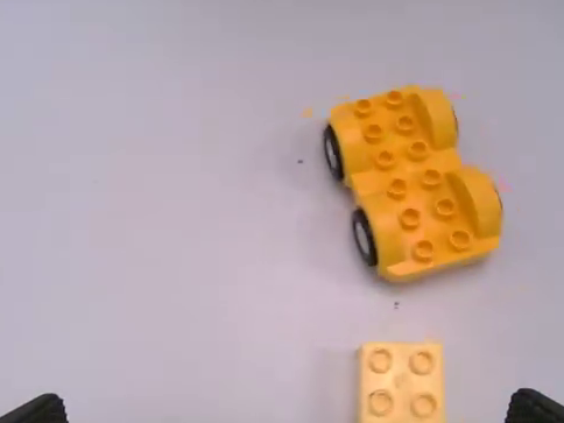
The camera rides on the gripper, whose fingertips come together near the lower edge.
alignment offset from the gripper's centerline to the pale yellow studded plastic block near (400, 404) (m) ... right: 0.043, then down: 0.054
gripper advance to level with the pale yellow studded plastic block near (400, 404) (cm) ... 5.9
